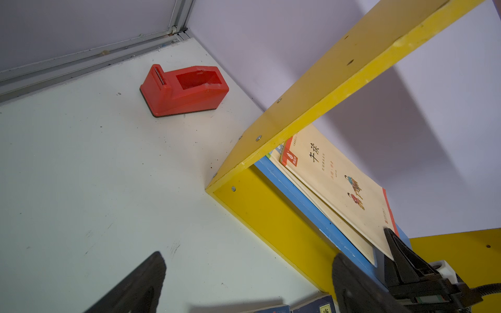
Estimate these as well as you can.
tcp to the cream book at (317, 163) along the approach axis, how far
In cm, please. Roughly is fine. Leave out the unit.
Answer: 20
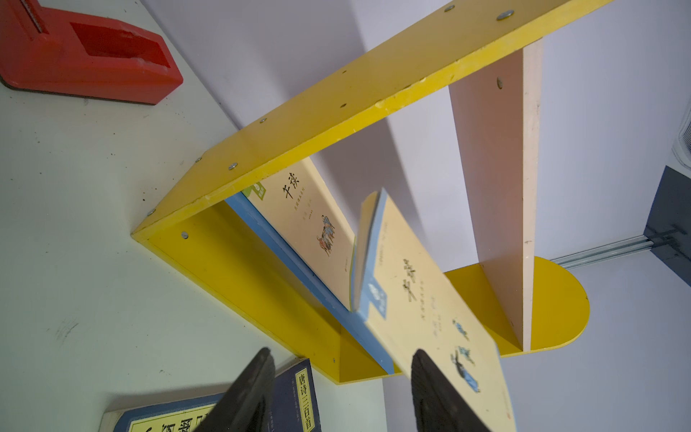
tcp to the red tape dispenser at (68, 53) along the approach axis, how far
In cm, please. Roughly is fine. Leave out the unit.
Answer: 20
